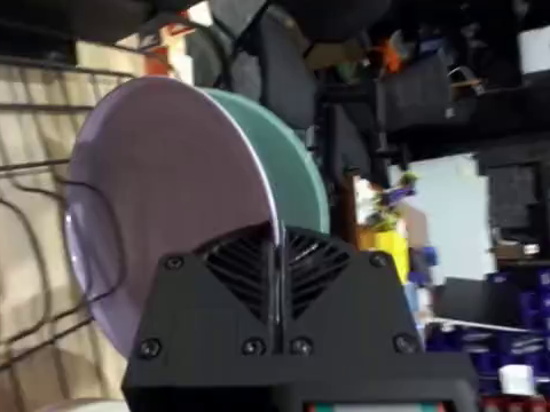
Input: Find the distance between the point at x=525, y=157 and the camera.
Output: roughly 3.66 meters
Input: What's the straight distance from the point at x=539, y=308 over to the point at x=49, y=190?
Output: roughly 4.12 meters
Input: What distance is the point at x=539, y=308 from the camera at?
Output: roughly 3.54 meters
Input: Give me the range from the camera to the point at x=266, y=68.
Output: roughly 1.69 meters
